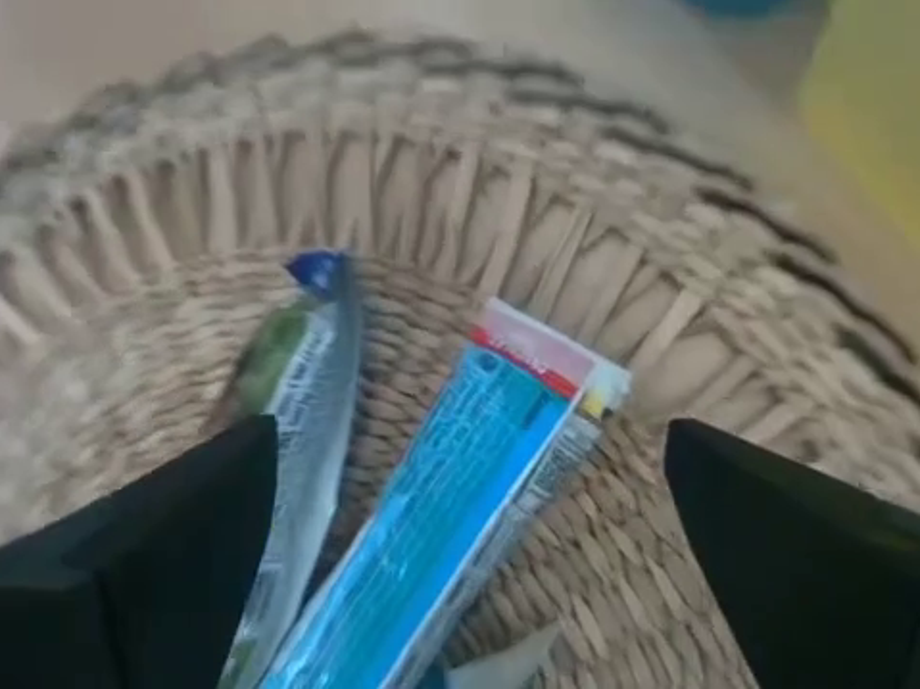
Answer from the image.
TCP centering move for the bright blue bar at [467, 507] ... 2 mm left and 31 mm down
depth at the bright blue bar at [467, 507] ... 144 mm
